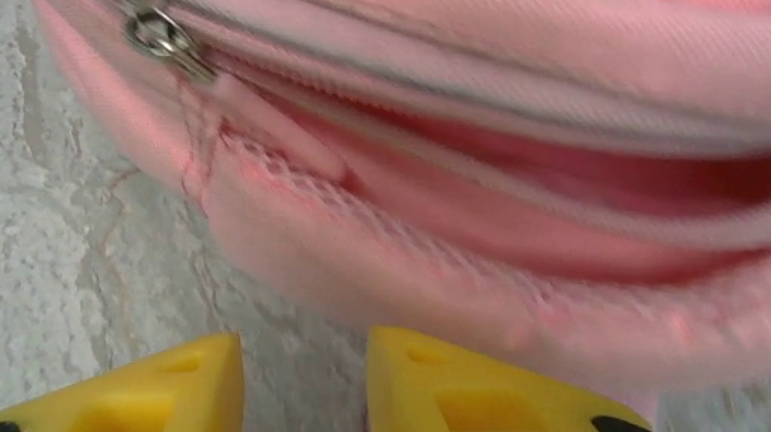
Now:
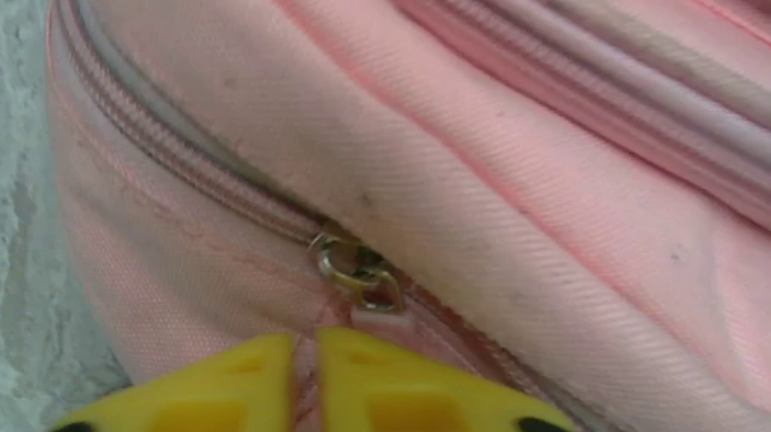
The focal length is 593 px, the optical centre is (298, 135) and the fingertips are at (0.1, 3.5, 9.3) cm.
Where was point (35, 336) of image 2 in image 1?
[56, 142]
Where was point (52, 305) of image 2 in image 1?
[66, 118]
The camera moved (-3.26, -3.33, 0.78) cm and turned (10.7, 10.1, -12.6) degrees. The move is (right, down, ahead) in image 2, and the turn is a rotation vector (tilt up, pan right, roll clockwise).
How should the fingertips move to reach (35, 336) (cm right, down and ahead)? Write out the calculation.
Match in image 1: (56, 142)
Lens distortion: small
Without the rotation = (56, 142) rotated by (-10.7, -10.1, 12.6) degrees = (-88, 188)
Parallax in y = 188 - 336 = -148 px
Pixels from centre = 188 - 135 = 53 px
Depth = (focal length * move down - pixels from centre * move ahead) / parallax = (593 * (-3.33) - 53 * 0.78) / (-148) = (-1974.69 - 41.34) / (-148) = -2016.03 / (-148) = 13.6 cm
Right of the camera = (x - centre x) * depth / focal length = (35 - 298) * 13.6 / 593 = -6.0 cm
Down from the camera = (y - centre y) * depth / focal length = (336 - 135) * 13.6 / 593 = 4.6 cm
Offset = (right, down, depth) - fingertips = (-6.0, 4.6, 13.6) - (0.1, 3.5, 9.3) = (-6.1, 1.1, 4.3) cm
Between the fingers? no
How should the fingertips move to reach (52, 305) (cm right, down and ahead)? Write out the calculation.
Match in image 1: (66, 118)
Lens distortion: small
Without the rotation = (66, 118) rotated by (-10.7, -10.1, 12.6) degrees = (-68, 165)
Parallax in y = 165 - 305 = -140 px
Pixels from centre = 165 - 135 = 30 px
Depth = (focal length * move down - pixels from centre * move ahead) / parallax = (593 * (-3.33) - 30 * 0.78) / (-140) = (-1974.69 - 23.4) / (-140) = -1998.09 / (-140) = 14.3 cm
Right of the camera = (x - centre x) * depth / focal length = (52 - 298) * 14.3 / 593 = -5.9 cm
Down from the camera = (y - centre y) * depth / focal length = (305 - 135) * 14.3 / 593 = 4.1 cm
Offset = (right, down, depth) - fingertips = (-5.9, 4.1, 14.3) - (0.1, 3.5, 9.3) = (-6.0, 0.6, 5.0) cm
Between the fingers? no
